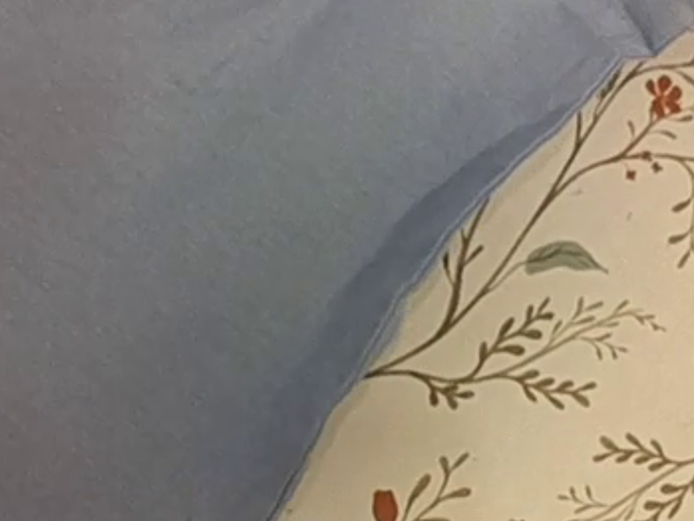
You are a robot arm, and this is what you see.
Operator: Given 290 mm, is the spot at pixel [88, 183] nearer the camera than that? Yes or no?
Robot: yes
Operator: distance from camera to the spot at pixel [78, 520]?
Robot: 181 mm from the camera.
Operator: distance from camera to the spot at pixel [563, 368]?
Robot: I'd say 195 mm.
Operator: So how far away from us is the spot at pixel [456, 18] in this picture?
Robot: Close to 210 mm.
